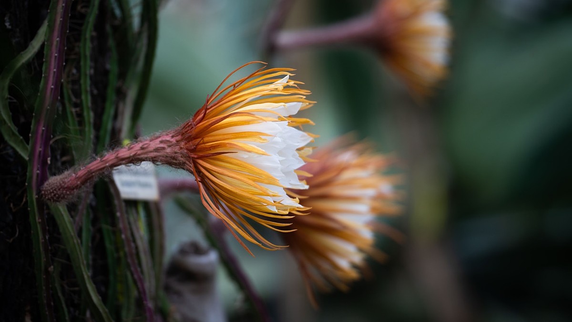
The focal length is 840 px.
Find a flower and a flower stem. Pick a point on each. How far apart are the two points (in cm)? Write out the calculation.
Flower: pixel (227, 153), depth ≈ 69.0 cm
Flower stem: pixel (115, 159), depth ≈ 71.7 cm
Gap in the image plane ≈ 9.8 cm
Depth gap = 71.7 − 69.0 = 2.7 cm
Distance = √(gap in the image plane² + depth gap²) = √(9.8² + 2.7²) = 10.2 cm
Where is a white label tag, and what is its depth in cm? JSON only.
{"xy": [137, 181], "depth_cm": 86.7}
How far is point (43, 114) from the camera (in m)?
0.72
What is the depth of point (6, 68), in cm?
73.8
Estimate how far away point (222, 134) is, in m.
0.69
